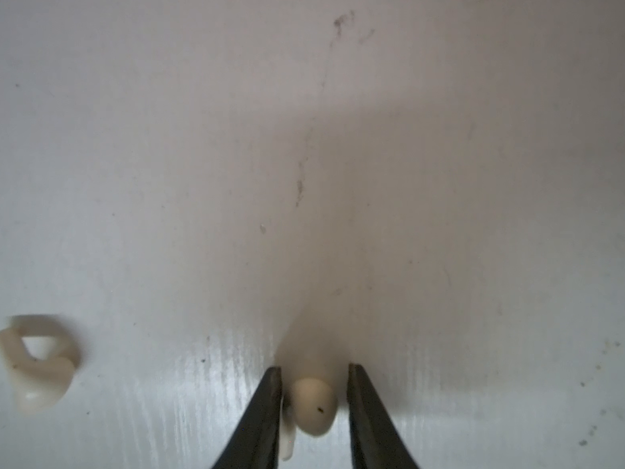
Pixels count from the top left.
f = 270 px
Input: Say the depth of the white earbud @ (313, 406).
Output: 97 millimetres
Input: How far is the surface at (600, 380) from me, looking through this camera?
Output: 96 millimetres
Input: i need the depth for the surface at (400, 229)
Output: 92 millimetres
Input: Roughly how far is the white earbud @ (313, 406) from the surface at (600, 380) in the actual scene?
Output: 102 millimetres
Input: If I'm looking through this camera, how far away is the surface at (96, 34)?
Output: 84 millimetres
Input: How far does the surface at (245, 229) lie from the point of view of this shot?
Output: 92 millimetres
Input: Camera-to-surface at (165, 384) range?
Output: 99 millimetres
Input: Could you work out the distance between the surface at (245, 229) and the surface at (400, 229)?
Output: 53 millimetres
